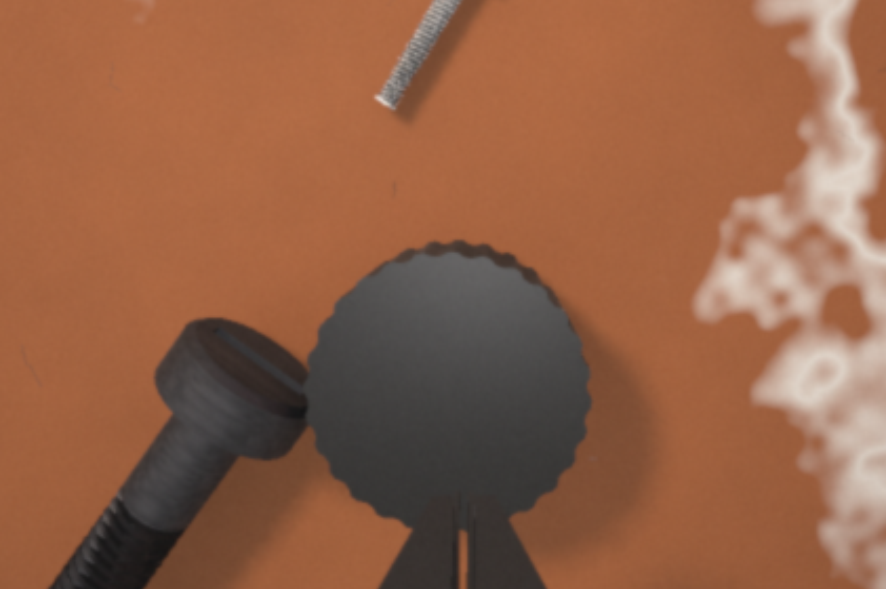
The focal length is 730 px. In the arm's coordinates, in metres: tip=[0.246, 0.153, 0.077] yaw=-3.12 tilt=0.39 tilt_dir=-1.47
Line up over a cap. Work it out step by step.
Cap: pixel (447, 383)
Where the gripper would land: (471, 438)
Offset right in the image ≈ -0.005 m
Offset up in the image ≈ 0.010 m
Image right, in the arm's axes = (cos(yaw), sin(yaw)) = (cos(-3.12), sin(-3.12)) = (-1.000, -0.022)
Image up, in the arm's axes = (-sin(yaw), cos(yaw)) = (0.022, -1.000)
Move = offset right × image right + offset up × image up = -0.005 × (-1.000, -0.022) + 0.010 × (0.022, -1.000) = (0.005, -0.010) m
New position = tip + move = (0.246, 0.153) + (0.005, -0.010) = (0.251, 0.143) m
Length of the move = √(0.005² + (-0.010)²) = 0.011 m
Lined up before the move (within 0.02 m)? 0.011 < 0.02, so yes
